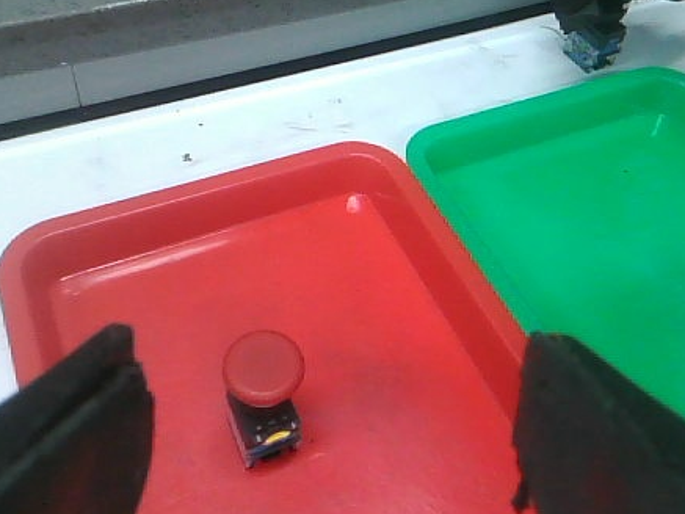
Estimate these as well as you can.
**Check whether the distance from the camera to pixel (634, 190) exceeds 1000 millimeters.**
no

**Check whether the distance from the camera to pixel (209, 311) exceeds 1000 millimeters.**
no

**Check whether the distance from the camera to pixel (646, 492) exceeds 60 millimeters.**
yes

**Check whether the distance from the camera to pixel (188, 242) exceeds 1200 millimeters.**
no

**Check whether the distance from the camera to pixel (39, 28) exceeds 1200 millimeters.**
no

